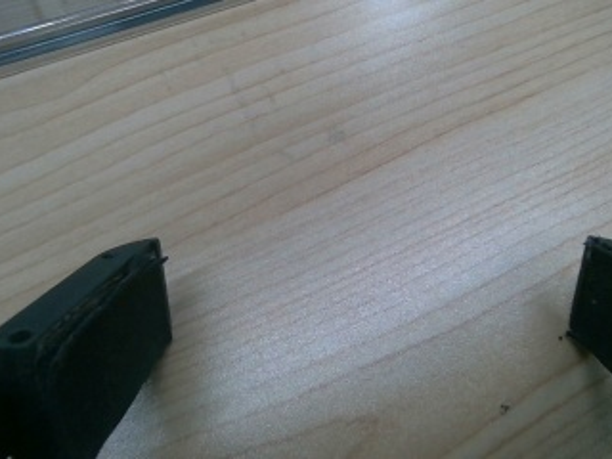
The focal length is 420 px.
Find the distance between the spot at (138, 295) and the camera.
About 7.6 cm
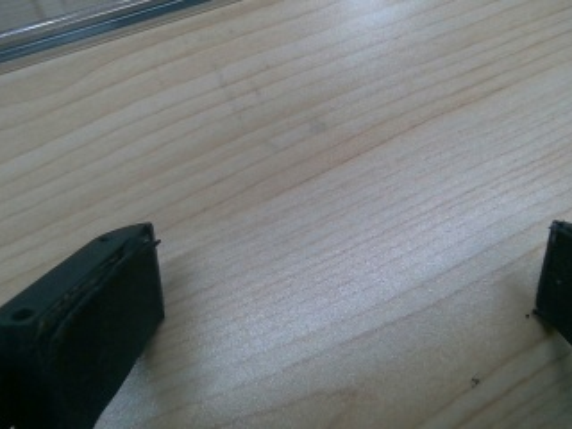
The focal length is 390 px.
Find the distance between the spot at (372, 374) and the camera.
About 8.9 cm
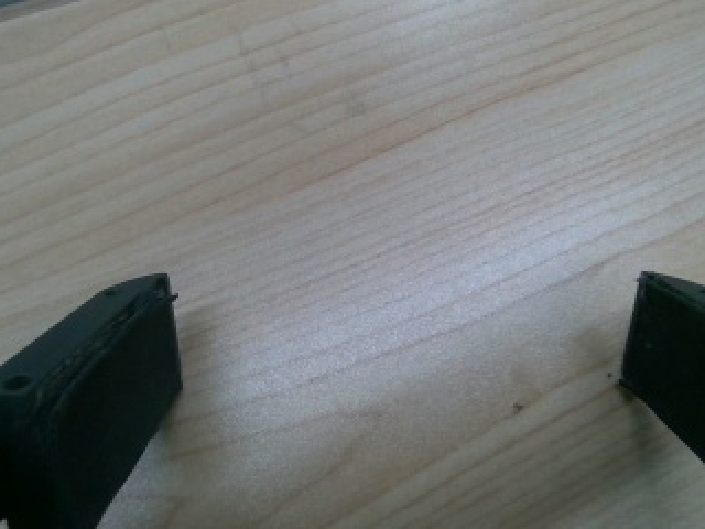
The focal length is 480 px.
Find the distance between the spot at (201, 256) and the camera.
About 10.9 cm
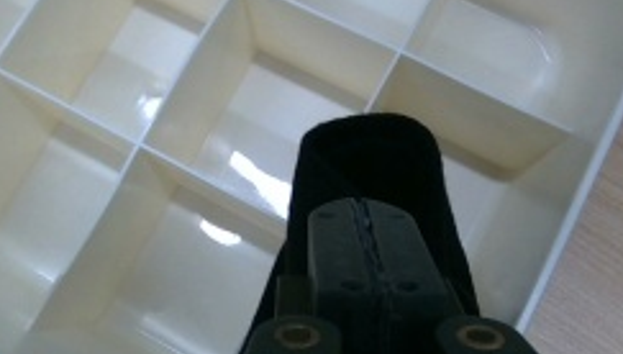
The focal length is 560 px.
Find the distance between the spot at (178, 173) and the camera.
About 18.5 cm
